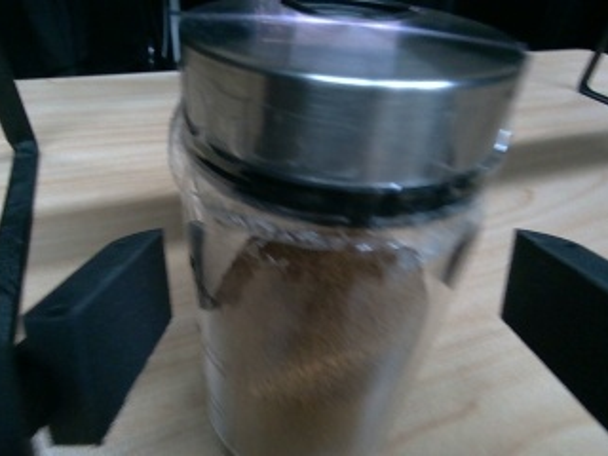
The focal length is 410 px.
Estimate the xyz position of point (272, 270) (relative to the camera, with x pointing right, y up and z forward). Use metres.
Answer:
(-0.006, -0.008, 0.074)

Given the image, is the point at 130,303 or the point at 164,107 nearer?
the point at 130,303

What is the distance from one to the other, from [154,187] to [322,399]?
0.205 meters

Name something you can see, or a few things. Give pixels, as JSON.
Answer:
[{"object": "steel lid", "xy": [348, 94]}, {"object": "glass jar", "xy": [323, 314]}]

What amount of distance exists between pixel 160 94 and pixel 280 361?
352 millimetres

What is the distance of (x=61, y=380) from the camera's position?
6.2 cm

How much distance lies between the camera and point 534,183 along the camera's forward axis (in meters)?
0.300

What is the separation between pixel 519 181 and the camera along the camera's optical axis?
0.985 ft

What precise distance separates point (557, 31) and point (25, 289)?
1.455 m

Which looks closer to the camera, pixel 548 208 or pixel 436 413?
pixel 436 413

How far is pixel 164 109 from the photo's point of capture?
35.0cm

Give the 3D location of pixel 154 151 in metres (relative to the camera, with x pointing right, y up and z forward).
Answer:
(-0.107, 0.055, 0.293)

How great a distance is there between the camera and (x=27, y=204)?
0.758 ft

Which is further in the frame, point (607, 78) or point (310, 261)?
point (607, 78)

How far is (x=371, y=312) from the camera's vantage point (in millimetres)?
78

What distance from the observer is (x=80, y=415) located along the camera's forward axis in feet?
0.210

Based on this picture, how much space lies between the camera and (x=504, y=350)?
182mm

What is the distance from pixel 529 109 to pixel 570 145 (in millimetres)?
77
